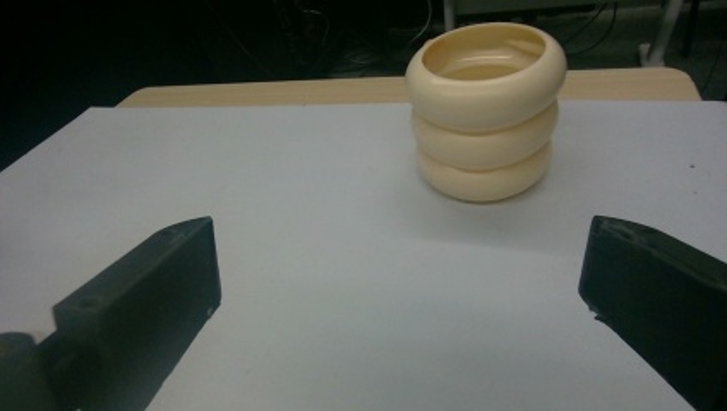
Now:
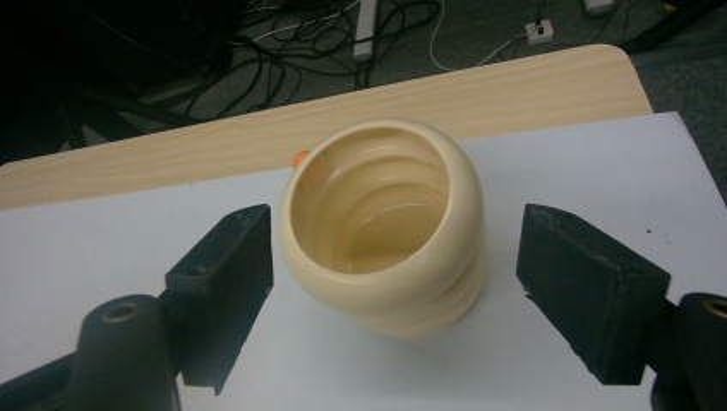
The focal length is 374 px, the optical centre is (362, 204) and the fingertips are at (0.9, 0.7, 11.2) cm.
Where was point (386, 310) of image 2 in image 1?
[479, 116]
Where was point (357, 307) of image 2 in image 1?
[453, 107]
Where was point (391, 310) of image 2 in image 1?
[479, 121]
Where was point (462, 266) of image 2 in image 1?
[541, 103]
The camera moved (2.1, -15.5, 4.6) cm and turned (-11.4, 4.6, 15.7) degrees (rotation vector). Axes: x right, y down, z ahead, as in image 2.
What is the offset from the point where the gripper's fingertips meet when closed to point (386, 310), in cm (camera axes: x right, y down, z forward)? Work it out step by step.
In image 1: (479, 116)
Lens distortion: small
With the camera's turn undone = (479, 116) rotated by (11.4, -4.6, -15.7) degrees = (415, 9)
Shift in y = 9 - 310 = -301 px
Pixels from centre = 9 - 204 = -195 px
Depth = (focal length * move down - pixels from centre * move ahead) / shift = (374 * (-15.5) - (-195) * 4.6) / (-301) = (-5797 - (-897)) / (-301) = -4900 / (-301) = 16.3 cm
Right of the camera = (x - centre x) * depth / focal length = (386 - 362) * 16.3 / 374 = 1.0 cm
Down from the camera = (y - centre y) * depth / focal length = (310 - 204) * 16.3 / 374 = 4.6 cm
From the fingertips = (right, down, depth) - fingertips = (1.0, 4.6, 16.3) - (0.9, 0.7, 11.2) = (0.1, 3.9, 5.1) cm
Between the fingers? no
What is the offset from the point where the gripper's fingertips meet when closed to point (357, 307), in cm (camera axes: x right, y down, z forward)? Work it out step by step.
In image 1: (453, 107)
Lens distortion: small
With the camera's turn undone = (453, 107) rotated by (11.4, -4.6, -15.7) degrees = (386, 6)
Shift in y = 6 - 307 = -301 px
Pixels from centre = 6 - 204 = -198 px
Depth = (focal length * move down - pixels from centre * move ahead) / shift = (374 * (-15.5) - (-198) * 4.6) / (-301) = (-5797 - (-910.8)) / (-301) = -4886.2 / (-301) = 16.2 cm
Right of the camera = (x - centre x) * depth / focal length = (357 - 362) * 16.2 / 374 = -0.2 cm
Down from the camera = (y - centre y) * depth / focal length = (307 - 204) * 16.2 / 374 = 4.5 cm
From the fingertips = (right, down, depth) - fingertips = (-0.2, 4.5, 16.2) - (0.9, 0.7, 11.2) = (-1.1, 3.8, 5.0) cm
Between the fingers? no
